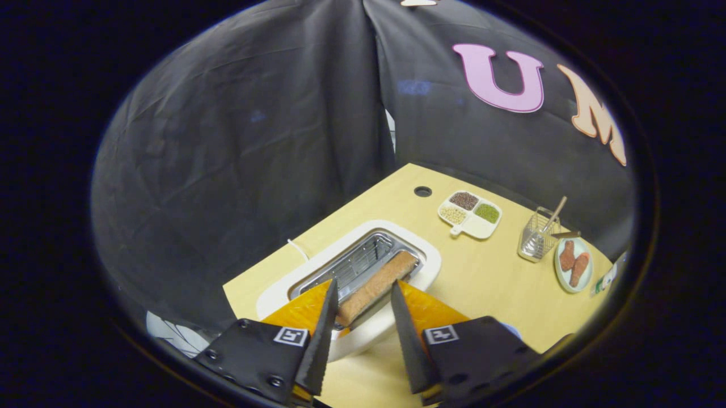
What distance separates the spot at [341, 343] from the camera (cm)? 12.7 centimeters
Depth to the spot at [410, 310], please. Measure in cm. 9.4 centimeters
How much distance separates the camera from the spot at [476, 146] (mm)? 534 millimeters
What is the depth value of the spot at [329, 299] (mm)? 114 millimeters
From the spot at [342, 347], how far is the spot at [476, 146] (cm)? 70.1 centimeters
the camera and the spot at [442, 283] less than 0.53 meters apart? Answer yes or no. yes
